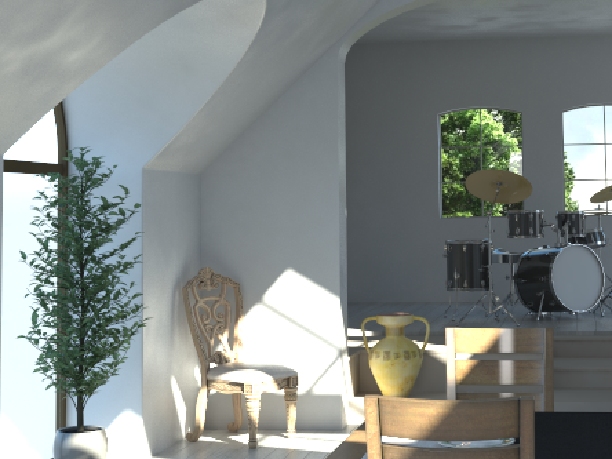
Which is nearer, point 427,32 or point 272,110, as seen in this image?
point 272,110

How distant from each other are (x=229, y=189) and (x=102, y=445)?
2375 millimetres

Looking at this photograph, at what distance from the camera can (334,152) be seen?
8.73 metres

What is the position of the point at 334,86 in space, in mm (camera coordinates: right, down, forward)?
(201, -1025, 8719)

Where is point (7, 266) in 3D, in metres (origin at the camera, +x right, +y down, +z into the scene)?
(-1.70, 0.20, 7.20)

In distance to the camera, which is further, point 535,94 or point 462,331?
point 535,94

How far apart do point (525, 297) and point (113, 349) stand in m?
5.37

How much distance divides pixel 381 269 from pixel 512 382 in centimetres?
863

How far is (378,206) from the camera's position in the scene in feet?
45.6

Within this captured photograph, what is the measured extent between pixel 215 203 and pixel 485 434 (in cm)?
577

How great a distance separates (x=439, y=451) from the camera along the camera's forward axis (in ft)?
11.0

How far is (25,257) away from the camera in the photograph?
705cm

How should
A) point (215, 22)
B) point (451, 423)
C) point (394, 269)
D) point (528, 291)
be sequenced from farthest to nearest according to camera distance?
1. point (394, 269)
2. point (528, 291)
3. point (215, 22)
4. point (451, 423)

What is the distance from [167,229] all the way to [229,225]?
0.75 meters

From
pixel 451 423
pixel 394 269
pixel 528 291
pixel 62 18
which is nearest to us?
pixel 451 423

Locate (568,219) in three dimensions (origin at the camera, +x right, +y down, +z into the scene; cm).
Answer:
(249, -9, 1148)

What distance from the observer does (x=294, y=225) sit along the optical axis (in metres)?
8.80

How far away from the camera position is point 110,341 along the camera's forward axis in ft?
25.8

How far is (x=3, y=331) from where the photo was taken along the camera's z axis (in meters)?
7.17

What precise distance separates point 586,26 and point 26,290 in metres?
7.37

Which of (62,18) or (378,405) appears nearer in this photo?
(378,405)

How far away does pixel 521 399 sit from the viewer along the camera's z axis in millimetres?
3300

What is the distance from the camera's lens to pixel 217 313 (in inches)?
352
